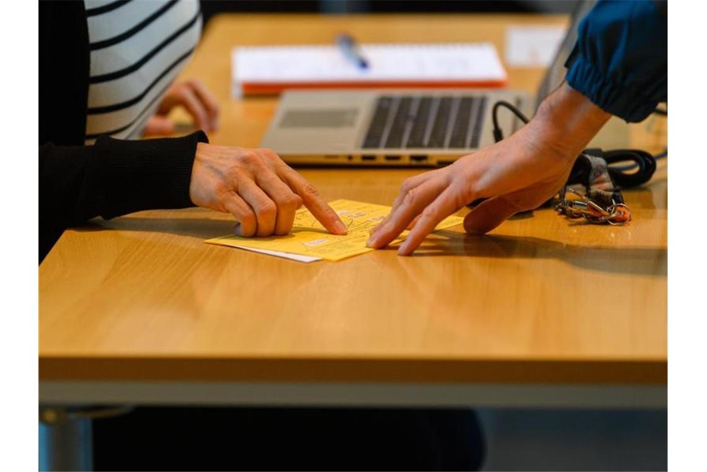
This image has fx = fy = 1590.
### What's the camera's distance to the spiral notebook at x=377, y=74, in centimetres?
164.7

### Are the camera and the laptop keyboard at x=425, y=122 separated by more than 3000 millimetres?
No.

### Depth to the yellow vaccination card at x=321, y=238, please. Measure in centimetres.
113.2

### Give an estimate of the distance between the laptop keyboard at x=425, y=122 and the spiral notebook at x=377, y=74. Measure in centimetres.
25.7

